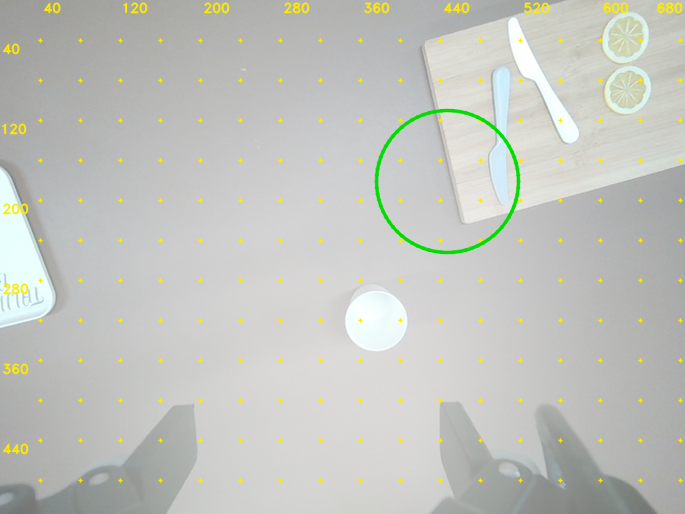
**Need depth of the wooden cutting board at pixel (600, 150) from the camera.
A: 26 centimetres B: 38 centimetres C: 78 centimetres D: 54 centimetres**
D

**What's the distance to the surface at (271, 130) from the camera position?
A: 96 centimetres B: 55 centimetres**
B

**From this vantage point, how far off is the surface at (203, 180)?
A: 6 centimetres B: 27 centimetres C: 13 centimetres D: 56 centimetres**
D

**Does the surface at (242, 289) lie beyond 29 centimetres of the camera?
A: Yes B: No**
A

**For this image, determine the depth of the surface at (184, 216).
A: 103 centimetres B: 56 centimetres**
B

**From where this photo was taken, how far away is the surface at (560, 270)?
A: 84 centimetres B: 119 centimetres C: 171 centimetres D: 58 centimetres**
D

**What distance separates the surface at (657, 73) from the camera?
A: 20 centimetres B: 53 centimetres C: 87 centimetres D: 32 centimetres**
B

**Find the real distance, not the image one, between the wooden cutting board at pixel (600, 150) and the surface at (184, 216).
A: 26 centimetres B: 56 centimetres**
B

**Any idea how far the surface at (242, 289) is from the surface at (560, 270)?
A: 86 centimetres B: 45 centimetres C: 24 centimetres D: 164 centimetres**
B

